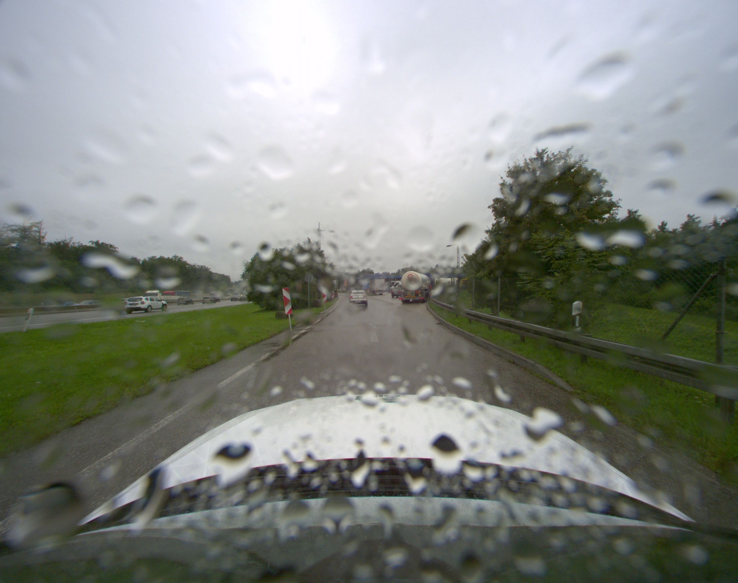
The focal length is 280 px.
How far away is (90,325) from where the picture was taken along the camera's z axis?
1360 centimetres

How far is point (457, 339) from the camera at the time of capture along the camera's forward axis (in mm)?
8275

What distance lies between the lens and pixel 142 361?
18.7 ft

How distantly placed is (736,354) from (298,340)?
37744 mm

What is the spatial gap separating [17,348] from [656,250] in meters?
92.1

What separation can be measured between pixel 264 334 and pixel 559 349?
8.42 metres

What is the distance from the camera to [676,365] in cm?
2512

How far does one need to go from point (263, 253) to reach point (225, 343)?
16561mm

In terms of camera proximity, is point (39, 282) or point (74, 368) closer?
point (74, 368)

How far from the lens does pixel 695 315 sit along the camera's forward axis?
1476 inches

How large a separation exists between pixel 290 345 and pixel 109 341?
21.7 ft

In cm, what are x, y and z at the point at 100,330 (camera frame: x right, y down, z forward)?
(-1226, 179, 1238)

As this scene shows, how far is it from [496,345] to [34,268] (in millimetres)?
110962

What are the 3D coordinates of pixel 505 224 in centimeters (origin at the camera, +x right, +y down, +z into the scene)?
(714, -353, 1505)

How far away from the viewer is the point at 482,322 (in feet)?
28.2

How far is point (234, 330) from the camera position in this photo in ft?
31.6

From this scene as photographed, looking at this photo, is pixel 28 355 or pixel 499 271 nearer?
pixel 28 355

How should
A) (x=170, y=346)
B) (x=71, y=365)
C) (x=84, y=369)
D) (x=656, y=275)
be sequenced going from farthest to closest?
(x=656, y=275) → (x=170, y=346) → (x=71, y=365) → (x=84, y=369)

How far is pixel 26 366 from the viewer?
564cm

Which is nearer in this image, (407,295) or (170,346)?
(170,346)

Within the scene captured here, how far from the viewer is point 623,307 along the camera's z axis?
47.4 meters

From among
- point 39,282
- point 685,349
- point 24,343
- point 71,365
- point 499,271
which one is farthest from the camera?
point 39,282

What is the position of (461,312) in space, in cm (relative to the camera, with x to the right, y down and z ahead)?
(336, 88, 1069)
